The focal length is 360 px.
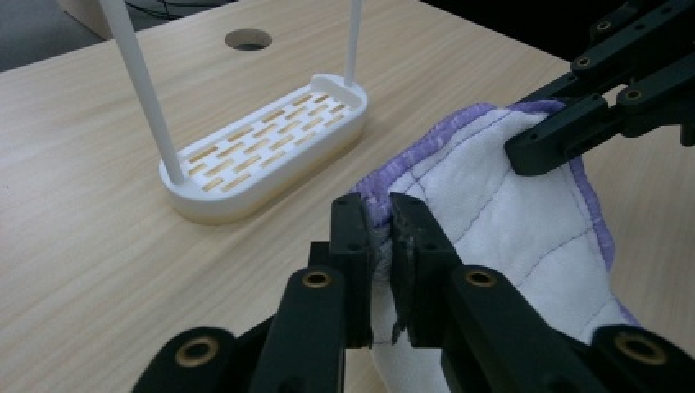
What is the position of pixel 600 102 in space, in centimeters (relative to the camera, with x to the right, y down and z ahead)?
(9.9, -3.7, 13.8)

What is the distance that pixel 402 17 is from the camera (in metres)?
0.449

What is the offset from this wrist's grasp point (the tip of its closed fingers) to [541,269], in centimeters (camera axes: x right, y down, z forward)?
(6.2, 1.9, 1.7)

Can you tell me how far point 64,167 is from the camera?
23.9 cm

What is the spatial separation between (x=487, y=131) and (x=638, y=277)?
180mm

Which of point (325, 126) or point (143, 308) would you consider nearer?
point (143, 308)

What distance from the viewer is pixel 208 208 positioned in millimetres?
209

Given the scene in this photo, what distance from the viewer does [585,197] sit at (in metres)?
0.152

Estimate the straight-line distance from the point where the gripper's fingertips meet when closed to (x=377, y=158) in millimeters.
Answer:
168

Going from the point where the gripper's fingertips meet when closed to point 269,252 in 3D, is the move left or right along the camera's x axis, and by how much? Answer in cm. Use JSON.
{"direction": "left", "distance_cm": 5.6}

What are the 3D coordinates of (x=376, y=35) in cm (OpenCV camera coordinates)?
(3.3, -18.8, 41.1)

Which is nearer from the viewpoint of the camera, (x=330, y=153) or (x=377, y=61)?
(x=330, y=153)

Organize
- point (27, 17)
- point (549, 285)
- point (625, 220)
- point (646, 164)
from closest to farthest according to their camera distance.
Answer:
1. point (549, 285)
2. point (625, 220)
3. point (646, 164)
4. point (27, 17)

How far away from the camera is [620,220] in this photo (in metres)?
0.262

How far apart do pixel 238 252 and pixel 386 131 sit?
0.517 ft

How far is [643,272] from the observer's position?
23.3cm

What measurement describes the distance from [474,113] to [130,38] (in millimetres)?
141

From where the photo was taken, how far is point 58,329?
0.173 meters

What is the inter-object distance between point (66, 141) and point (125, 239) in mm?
107

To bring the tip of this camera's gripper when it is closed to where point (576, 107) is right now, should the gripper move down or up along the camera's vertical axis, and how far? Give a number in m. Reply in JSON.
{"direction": "up", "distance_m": 0.043}

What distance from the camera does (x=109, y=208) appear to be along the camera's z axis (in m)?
0.222

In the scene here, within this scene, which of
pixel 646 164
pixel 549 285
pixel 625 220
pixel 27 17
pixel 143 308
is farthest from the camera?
pixel 27 17

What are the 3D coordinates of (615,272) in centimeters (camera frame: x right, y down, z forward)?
(17.5, 5.0, 23.1)

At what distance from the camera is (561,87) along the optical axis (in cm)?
16.2

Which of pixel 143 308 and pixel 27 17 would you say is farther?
pixel 27 17

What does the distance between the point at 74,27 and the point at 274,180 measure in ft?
6.169

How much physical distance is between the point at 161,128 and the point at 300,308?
15.5cm
